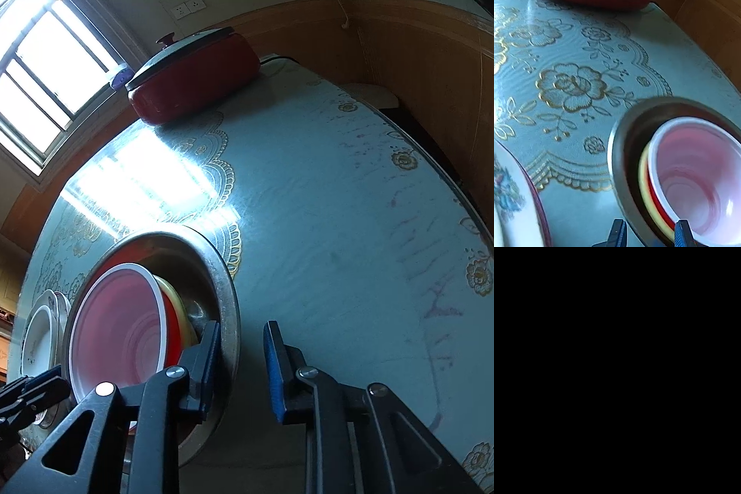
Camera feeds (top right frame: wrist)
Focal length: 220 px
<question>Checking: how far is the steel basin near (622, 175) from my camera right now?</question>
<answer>Depth: 138 mm.</answer>
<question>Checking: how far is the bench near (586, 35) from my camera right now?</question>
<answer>Depth: 371 mm.</answer>
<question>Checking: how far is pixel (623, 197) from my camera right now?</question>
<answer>Depth: 127 mm.</answer>
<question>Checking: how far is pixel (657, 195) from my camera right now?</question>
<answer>Depth: 127 mm.</answer>
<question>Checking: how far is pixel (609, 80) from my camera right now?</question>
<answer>Depth: 298 mm.</answer>
